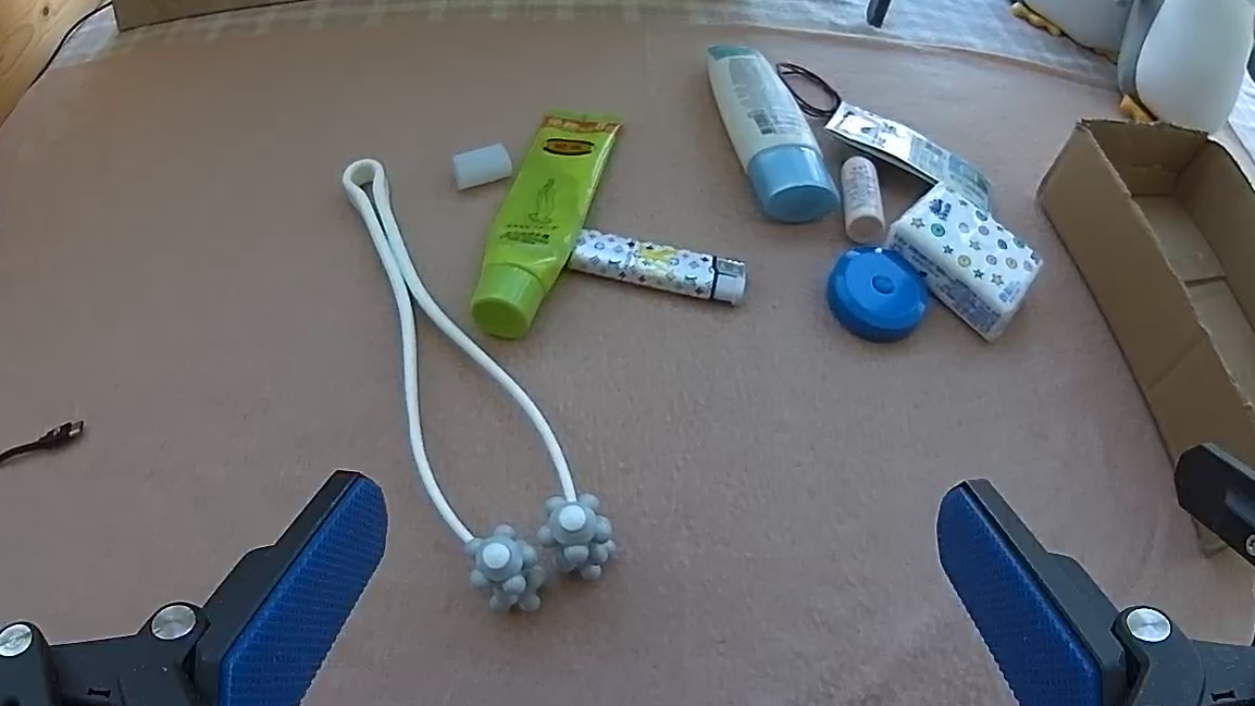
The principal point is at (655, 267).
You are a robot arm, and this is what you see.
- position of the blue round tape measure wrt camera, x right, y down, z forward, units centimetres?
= (10.1, 0.3, 30.8)
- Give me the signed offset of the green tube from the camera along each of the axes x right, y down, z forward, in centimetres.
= (-5.8, -2.4, 30.5)
